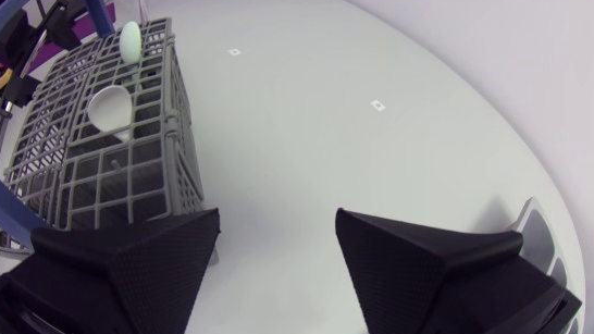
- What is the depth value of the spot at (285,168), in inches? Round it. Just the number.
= 10
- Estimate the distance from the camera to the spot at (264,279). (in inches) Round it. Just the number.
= 8
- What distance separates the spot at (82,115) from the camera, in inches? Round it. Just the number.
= 5
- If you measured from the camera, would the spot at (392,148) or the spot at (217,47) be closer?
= spot at (392,148)
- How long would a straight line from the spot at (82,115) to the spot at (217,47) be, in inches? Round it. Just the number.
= 12
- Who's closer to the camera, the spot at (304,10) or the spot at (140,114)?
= spot at (140,114)
